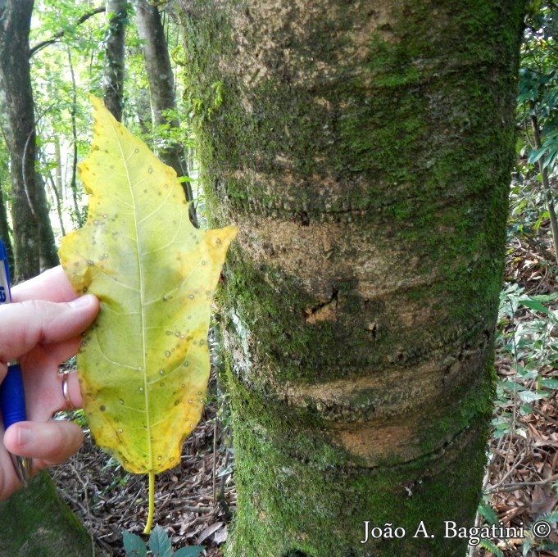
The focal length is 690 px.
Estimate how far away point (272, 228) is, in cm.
31.3
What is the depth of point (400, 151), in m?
0.293
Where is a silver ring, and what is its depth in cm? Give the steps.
Position in the image: (66, 390)
Endpoints: (64, 369), (70, 409)
Size in pixels = √((70 - 64)² + (409 - 369)²) = 40 px
Actual size ≈ 2.2 cm
Depth = focal length × actual size / size in pixels = 690 × 2.2 / 40 = 38.0 cm
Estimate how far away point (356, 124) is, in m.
0.290
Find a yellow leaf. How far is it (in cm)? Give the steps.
Position in the image: (142, 301)
Endpoints: (99, 101), (151, 475)
Size in pixels = √((151 - 99)² + (475 - 101)²) = 378 px
Actual size ≈ 16.7 cm
Depth = focal length × actual size / size in pixels = 690 × 16.7 / 378 = 30.5 cm
